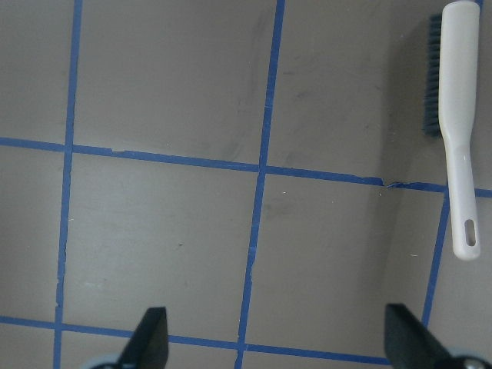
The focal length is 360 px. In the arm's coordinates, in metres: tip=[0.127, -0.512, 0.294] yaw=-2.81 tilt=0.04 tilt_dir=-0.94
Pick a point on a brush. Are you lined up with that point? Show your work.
Brush: pixel (453, 30)
Going straight down, the gripper lands at: (260, 217)
Error right in the image ≈ 0.209 m
Error up in the image ≈ 0.210 m
Image right, in the arm's axes = (cos(yaw), sin(yaw)) = (cos(-2.81), sin(-2.81)) = (-0.946, -0.326)
Image up, in the arm's axes = (-sin(yaw), cos(yaw)) = (0.326, -0.946)
Move = error right × image right + error up × image up = 0.209 × (-0.946, -0.326) + 0.210 × (0.326, -0.946) = (-0.129, -0.267) m
New position = tip + move = (0.127, -0.512) + (-0.129, -0.267) = (-0.002, -0.779) m
Distance to move = √((-0.129)² + (-0.267)²) = 0.297 m
Lined up (within 0.02 m)? 0.297 ≥ 0.02, so no
